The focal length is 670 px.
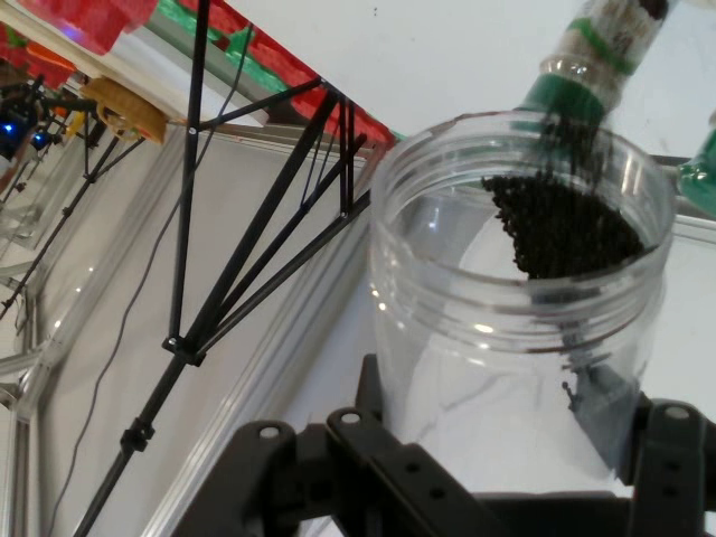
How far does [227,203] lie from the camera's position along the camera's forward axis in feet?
6.569

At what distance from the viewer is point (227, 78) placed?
131.7 centimetres

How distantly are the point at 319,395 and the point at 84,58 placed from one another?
134.7 cm

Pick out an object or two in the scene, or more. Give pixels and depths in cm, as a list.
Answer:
- jar (516,303): 13.2 cm

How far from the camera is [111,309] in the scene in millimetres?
2410

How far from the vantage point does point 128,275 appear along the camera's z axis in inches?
98.02

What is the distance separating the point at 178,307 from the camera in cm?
96.2

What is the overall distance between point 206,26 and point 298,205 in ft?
2.097

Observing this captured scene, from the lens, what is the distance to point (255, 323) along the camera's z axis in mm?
1338

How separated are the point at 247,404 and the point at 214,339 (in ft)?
0.789

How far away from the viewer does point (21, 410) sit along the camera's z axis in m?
2.356

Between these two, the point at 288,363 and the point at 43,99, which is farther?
the point at 43,99

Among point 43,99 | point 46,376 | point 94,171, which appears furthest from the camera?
point 94,171

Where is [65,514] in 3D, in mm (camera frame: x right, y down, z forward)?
(-713, 600, 1668)

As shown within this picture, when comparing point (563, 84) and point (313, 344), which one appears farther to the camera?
point (313, 344)

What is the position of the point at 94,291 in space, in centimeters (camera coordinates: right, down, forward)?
(-102.5, 8.7, 265.6)

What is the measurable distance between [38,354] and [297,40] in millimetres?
2252

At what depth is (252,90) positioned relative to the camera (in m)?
1.346
